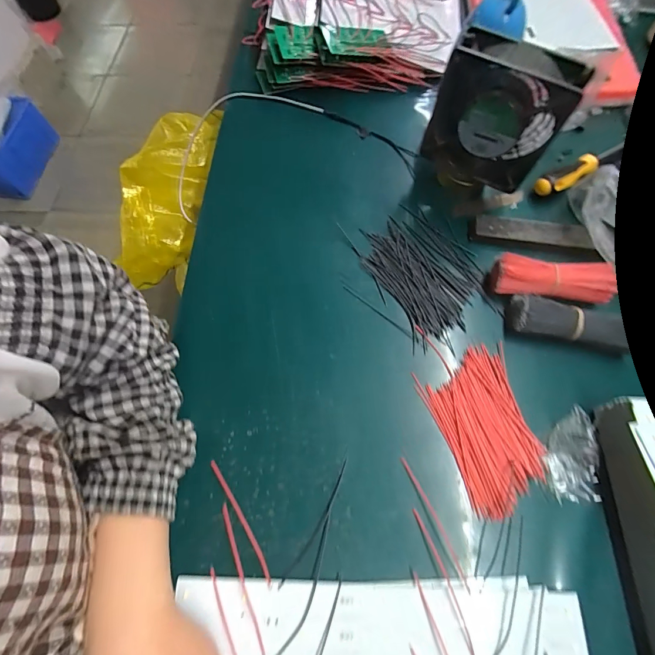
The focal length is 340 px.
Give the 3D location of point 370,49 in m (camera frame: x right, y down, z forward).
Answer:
(0.056, -0.366, 0.448)

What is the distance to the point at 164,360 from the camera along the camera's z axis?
0.312m

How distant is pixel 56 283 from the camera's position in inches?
8.49

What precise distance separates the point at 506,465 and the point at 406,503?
9.9 cm

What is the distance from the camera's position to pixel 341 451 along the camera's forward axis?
323 millimetres

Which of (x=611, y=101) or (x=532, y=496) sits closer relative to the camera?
(x=532, y=496)

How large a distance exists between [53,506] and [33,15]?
2.595 metres

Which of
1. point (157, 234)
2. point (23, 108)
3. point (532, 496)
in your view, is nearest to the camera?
point (532, 496)

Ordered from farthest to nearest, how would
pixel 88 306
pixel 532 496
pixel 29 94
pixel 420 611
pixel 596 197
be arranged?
pixel 29 94
pixel 596 197
pixel 532 496
pixel 420 611
pixel 88 306

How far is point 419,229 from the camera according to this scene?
0.413 m

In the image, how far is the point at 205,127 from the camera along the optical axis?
0.723 m

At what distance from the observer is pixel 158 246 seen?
2.266 feet

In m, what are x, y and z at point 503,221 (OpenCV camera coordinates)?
(0.205, -0.123, 0.396)

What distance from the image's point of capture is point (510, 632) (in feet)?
0.877

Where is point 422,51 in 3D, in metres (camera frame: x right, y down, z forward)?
(0.133, -0.388, 0.478)

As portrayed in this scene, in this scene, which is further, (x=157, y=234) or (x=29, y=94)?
(x=29, y=94)

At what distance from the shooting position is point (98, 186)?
1.353m

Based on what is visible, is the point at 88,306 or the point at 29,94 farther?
the point at 29,94

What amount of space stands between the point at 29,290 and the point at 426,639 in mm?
373

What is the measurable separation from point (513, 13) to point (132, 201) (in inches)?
25.76

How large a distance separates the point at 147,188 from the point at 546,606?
834 millimetres

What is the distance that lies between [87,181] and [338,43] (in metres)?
1.339

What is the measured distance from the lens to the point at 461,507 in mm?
304
